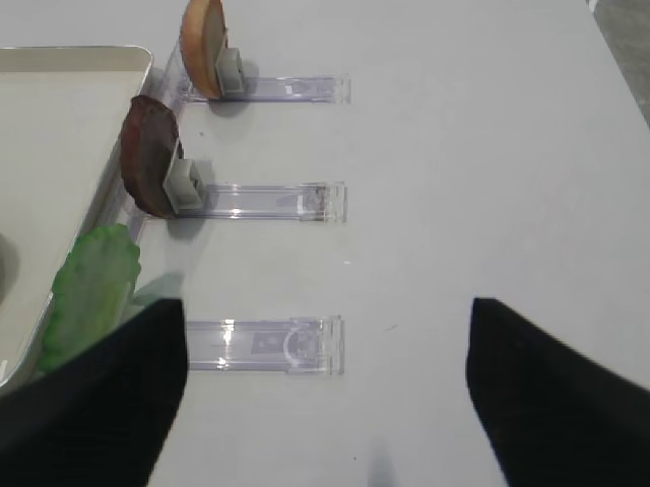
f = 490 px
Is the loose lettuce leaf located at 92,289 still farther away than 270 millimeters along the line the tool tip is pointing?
No
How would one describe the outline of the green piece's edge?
Wavy and scalloped
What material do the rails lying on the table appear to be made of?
The rails appear to be made of clear, transparent plastic.
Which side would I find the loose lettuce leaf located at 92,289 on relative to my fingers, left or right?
Left
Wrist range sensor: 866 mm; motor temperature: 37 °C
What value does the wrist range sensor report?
The wrist range sensor reports 866 mm.
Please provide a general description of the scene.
Three pieces resembling burger ingredients, one tan, one dark brown and one green, stand upright near the left side of a white surface, by a set of see-through rails. Part of a shallow cream-coloured tray is visible at the left edge. Two dark gripper fingers extend into view from the bottom of the image.
